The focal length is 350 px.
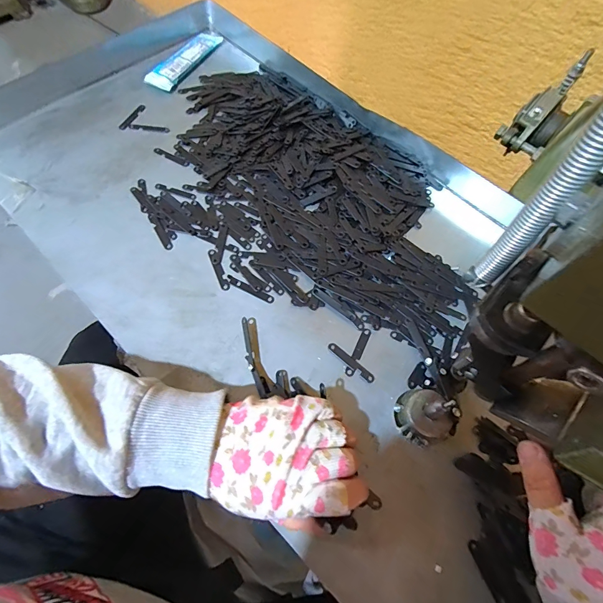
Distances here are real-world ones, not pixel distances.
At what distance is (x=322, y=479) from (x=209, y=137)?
0.415 metres

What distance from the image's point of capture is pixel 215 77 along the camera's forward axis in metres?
0.511

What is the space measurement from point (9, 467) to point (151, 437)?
0.088 meters

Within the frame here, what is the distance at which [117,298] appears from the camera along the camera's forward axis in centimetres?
35.0

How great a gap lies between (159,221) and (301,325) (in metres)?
0.198

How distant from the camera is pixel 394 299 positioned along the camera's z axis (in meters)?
0.364

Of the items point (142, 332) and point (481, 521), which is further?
point (142, 332)

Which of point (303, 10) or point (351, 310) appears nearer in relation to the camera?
point (351, 310)

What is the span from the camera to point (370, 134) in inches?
17.90

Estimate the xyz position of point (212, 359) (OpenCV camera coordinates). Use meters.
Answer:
(-0.084, 0.054, 0.333)

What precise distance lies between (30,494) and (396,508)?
26.9 centimetres

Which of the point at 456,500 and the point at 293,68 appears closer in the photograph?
the point at 456,500

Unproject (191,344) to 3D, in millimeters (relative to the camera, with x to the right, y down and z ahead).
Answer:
(-104, 40, 335)

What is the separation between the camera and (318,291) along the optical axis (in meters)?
0.364

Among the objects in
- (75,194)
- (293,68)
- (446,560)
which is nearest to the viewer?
(446,560)

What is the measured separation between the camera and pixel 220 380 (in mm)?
323

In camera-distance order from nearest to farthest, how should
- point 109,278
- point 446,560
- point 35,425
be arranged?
point 35,425, point 446,560, point 109,278

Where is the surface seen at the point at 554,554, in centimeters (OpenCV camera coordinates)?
(15.2, 15.1, 21.2)

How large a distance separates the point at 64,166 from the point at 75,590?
423mm

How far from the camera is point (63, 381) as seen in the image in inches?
9.89

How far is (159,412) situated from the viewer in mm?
248

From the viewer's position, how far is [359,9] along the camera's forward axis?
1.142m

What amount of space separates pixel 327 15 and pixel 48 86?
1120 mm
